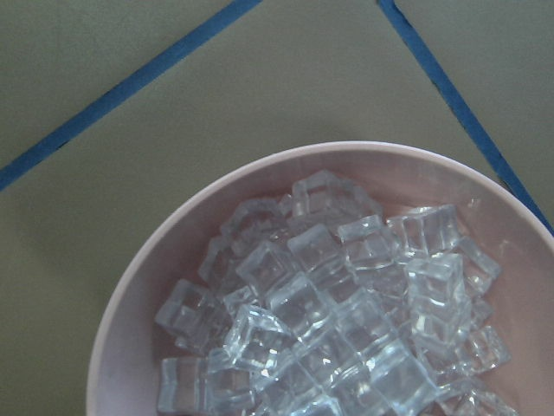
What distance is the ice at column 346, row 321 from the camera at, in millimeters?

192 millimeters.

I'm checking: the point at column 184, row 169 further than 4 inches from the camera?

Yes.

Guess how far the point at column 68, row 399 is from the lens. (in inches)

9.7 inches.

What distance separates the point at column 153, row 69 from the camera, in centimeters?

24.2 centimeters.

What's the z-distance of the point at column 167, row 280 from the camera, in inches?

7.3 inches.

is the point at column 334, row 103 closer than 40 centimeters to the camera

Yes.

